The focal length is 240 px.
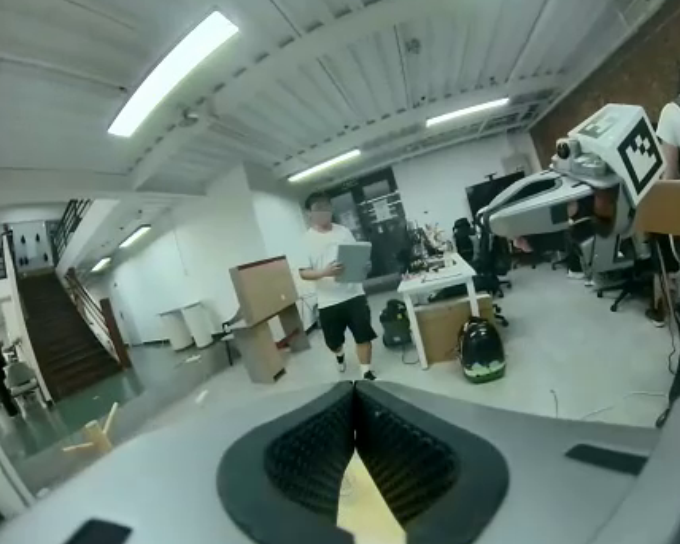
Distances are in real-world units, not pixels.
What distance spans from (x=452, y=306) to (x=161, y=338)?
223.20 inches

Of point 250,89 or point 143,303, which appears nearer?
point 250,89

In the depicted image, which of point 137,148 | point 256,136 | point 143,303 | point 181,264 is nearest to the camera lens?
point 137,148

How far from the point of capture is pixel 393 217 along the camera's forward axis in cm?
485.1

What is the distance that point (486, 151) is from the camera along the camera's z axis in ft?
13.503

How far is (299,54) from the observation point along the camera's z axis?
4.830ft

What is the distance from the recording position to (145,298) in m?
4.473

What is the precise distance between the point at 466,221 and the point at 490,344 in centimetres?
358.6

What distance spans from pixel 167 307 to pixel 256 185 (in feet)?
10.279

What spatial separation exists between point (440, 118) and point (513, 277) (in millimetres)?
2691

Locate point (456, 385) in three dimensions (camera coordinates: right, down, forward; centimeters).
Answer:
(86.5, 85.3, 158.9)

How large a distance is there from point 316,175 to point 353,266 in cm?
342.0

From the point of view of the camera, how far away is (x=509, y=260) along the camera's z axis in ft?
6.831

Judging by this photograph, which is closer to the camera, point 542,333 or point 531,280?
point 542,333

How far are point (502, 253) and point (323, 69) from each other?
8.230ft

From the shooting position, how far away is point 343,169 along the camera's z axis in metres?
4.683

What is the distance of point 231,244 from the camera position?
352.5cm

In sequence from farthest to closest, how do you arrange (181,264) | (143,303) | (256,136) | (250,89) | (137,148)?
1. (143,303)
2. (181,264)
3. (256,136)
4. (137,148)
5. (250,89)

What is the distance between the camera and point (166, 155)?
2.093 metres

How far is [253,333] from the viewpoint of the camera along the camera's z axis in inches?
94.93

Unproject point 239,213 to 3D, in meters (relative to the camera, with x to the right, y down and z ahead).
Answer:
(-1.515, -0.867, 3.399)

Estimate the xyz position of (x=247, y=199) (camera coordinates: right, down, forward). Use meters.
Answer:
(-1.368, -1.060, 3.322)

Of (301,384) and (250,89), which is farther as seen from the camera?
(301,384)
